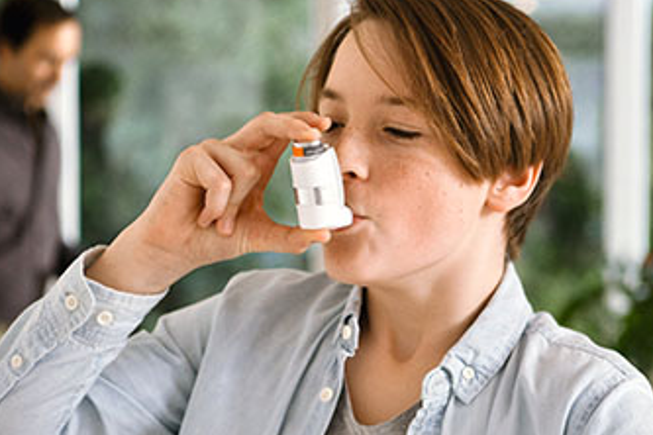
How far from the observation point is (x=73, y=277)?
1205 mm

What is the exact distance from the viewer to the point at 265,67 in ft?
12.8

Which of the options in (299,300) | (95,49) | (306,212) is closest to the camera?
(306,212)

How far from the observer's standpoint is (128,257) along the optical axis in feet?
3.99

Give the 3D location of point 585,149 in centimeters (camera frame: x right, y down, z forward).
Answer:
(81, -21, 391)

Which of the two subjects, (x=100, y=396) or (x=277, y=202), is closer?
(x=100, y=396)

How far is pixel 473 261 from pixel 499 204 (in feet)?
0.22

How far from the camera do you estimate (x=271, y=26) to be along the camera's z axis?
154 inches

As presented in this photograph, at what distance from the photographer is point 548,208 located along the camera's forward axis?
12.7 ft

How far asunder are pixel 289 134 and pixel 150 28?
2.84 meters

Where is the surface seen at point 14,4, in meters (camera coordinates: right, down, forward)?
(-0.76, -0.52, 3.09)

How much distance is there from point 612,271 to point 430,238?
7.98 ft

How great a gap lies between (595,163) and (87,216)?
1.60 metres

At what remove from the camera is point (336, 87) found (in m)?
1.22

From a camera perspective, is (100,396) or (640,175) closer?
(100,396)

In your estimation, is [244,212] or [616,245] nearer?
[244,212]

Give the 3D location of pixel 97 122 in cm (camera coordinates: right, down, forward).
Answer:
(-71, -29, 391)

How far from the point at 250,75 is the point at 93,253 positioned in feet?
8.90

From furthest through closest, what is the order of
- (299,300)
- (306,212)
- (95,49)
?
(95,49) → (299,300) → (306,212)

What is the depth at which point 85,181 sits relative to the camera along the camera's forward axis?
3911mm

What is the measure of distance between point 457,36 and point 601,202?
2.82 metres

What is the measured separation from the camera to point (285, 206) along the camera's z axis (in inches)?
154

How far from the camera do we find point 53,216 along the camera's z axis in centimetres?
336
